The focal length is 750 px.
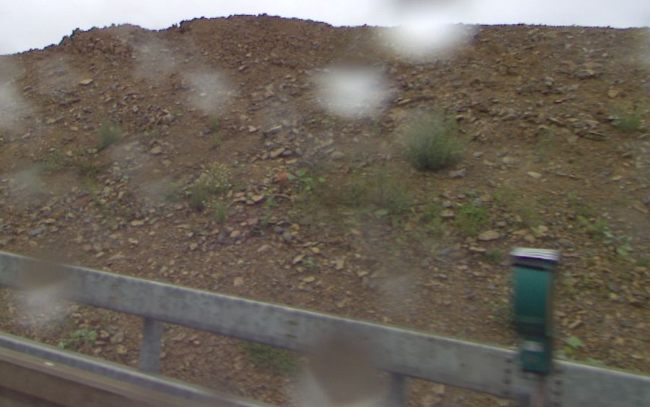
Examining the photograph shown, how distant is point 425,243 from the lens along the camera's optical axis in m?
7.93

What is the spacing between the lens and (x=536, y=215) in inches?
321

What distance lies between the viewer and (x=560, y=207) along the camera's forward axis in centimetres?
838

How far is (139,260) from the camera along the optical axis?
8.08 meters

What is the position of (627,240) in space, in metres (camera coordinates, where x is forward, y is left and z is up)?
(7.75, -2.83, -0.35)

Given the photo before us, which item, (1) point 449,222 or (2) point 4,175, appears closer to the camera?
(1) point 449,222

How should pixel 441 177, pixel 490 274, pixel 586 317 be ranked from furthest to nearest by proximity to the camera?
pixel 441 177 > pixel 490 274 > pixel 586 317

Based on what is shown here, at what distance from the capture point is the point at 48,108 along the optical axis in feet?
40.4

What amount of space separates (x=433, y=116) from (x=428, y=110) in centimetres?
14

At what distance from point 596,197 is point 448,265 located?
78.4 inches

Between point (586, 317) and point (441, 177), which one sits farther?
point (441, 177)

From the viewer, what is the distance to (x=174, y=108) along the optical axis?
11.5m

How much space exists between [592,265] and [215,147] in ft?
16.8

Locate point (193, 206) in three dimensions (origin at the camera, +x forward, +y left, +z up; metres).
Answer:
(9.03, 1.62, -0.04)

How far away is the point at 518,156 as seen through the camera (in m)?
9.54

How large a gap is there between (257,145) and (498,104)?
3.24m

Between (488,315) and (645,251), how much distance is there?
72.7 inches

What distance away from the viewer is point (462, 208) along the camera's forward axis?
8.29 metres

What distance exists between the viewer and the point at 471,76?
11.3 metres

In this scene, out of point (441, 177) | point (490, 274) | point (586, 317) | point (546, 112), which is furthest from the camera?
point (546, 112)

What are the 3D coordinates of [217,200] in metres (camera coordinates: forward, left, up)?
(9.06, 1.33, 0.03)

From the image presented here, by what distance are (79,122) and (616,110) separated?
769 cm
